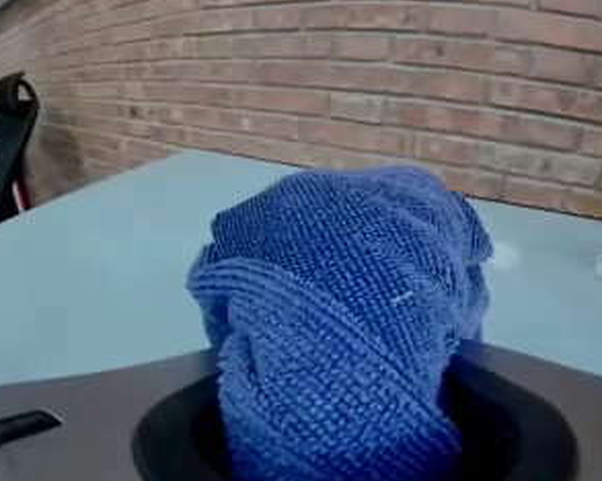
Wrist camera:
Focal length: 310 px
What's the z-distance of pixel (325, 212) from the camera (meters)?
It's about 0.089 meters away.

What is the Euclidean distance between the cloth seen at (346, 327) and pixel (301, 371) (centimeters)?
1.5 centimeters or so.

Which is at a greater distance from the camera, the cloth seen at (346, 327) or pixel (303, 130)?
It's pixel (303, 130).

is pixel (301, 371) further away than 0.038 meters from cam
yes

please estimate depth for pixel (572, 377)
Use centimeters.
Somewhere near 6.2 centimeters.

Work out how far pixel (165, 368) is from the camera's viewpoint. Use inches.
Close to 3.4 inches.

